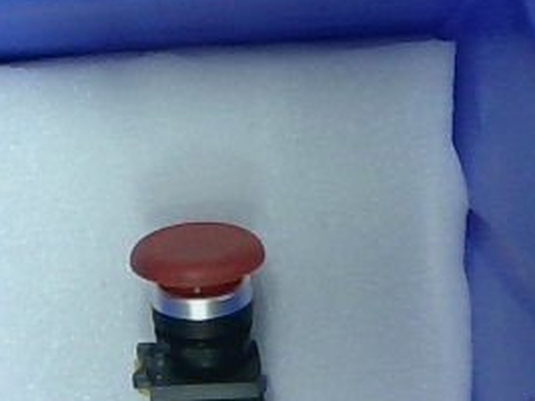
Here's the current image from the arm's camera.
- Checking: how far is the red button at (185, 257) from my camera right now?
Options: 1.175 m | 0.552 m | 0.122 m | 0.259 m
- 0.259 m
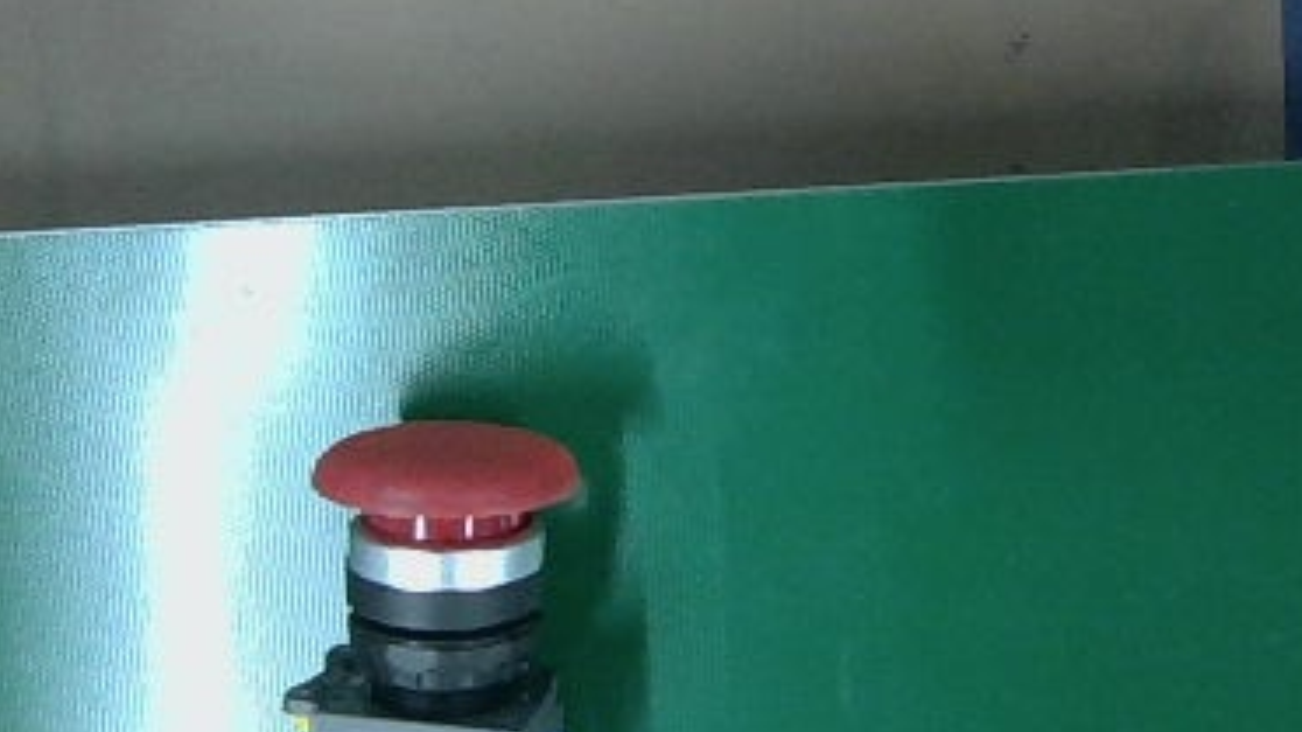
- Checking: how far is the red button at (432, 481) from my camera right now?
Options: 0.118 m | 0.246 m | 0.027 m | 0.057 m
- 0.246 m
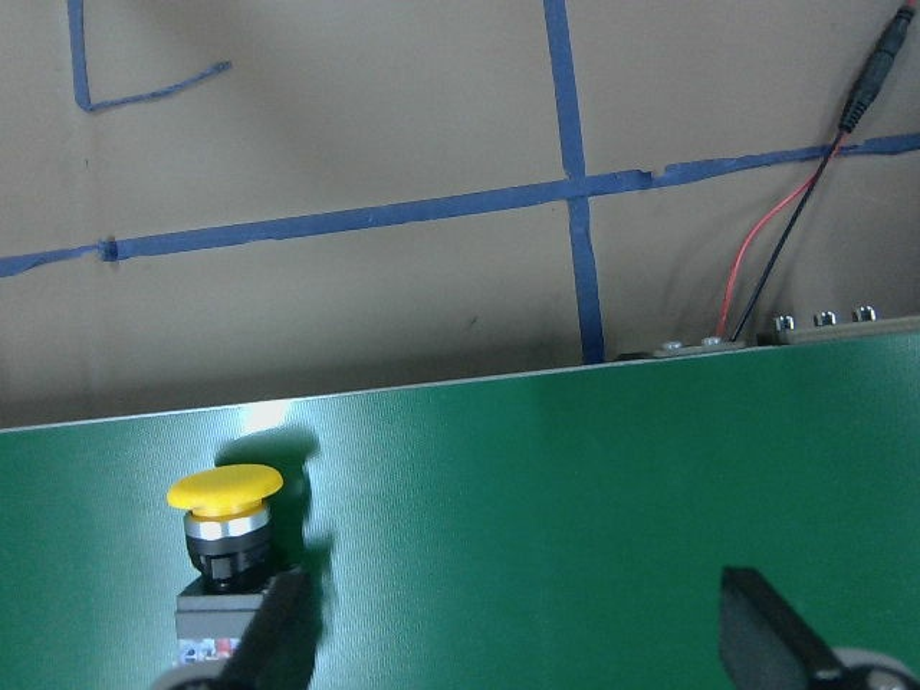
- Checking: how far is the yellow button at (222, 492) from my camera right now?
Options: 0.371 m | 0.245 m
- 0.245 m
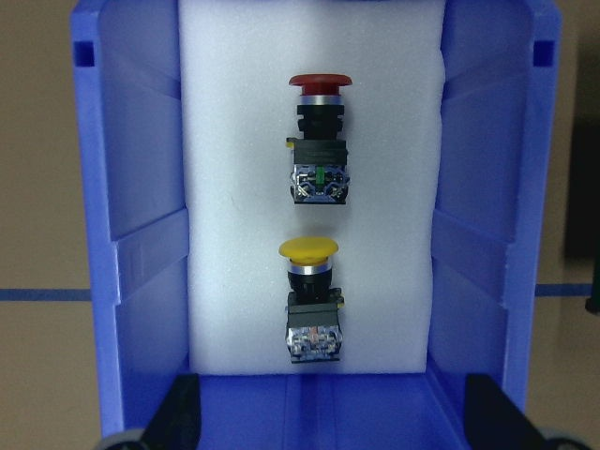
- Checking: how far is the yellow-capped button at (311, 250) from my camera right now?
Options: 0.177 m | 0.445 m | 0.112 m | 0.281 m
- 0.281 m
